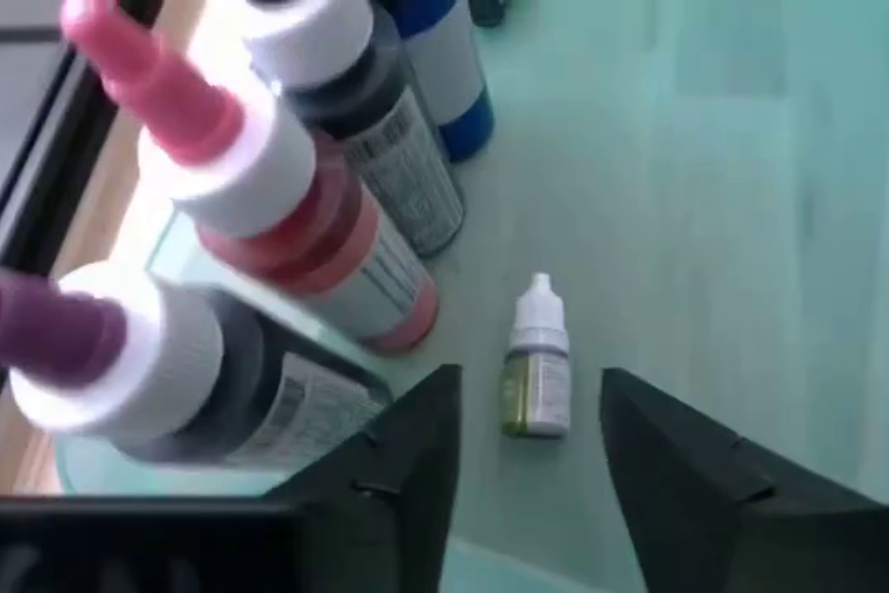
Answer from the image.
The separation between the fingertips and the small whitish bottle @ <537, 366> measures five centimetres.
